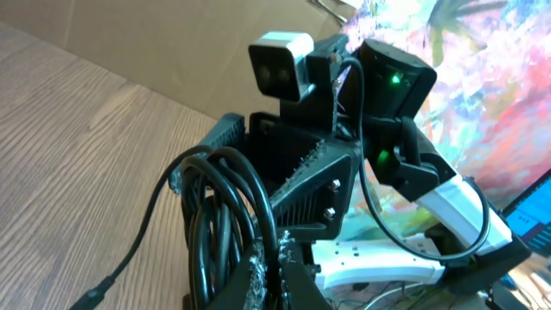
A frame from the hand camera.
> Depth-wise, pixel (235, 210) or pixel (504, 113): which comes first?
pixel (235, 210)
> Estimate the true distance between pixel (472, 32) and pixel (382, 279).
79.2 cm
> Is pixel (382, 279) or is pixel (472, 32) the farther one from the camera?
pixel (472, 32)
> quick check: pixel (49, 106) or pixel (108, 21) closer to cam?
pixel (49, 106)
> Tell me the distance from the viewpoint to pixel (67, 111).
58.3 cm
